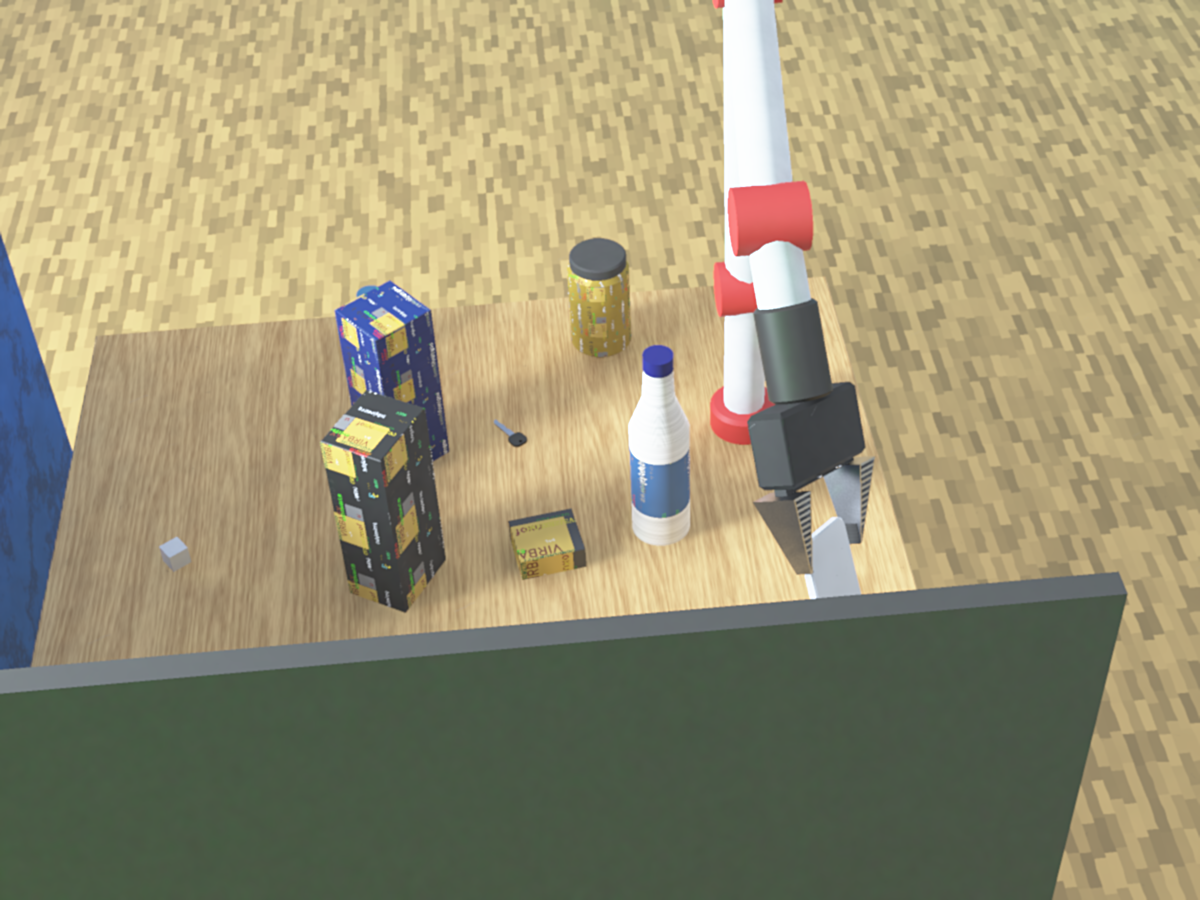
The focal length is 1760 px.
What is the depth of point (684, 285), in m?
3.444
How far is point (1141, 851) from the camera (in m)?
2.465
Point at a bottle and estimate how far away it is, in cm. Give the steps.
Pixel: (659, 455)
Edge pixels: (630, 445), (689, 445)
Size in pixels = 689 - 630 = 59 px
Actual size ≈ 5.8 cm
Distance = focal length · actual size / size in pixels = 1760 · 5.8 / 59 = 173.0 cm
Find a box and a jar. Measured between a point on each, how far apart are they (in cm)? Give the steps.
Box: pixel (385, 499), depth ≈ 165.2 cm
Jar: pixel (599, 297), depth ≈ 197.3 cm
Offset across the image ≈ 29.6 cm
Depth offset = 197.3 - 165.2 = 32.1 cm
Total distance = √(offset across the image² + depth offset²) = √(29.6² + 32.1²) = 43.7 cm
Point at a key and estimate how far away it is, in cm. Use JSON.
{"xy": [513, 437], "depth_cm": 194.0}
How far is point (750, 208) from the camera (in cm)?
140.0
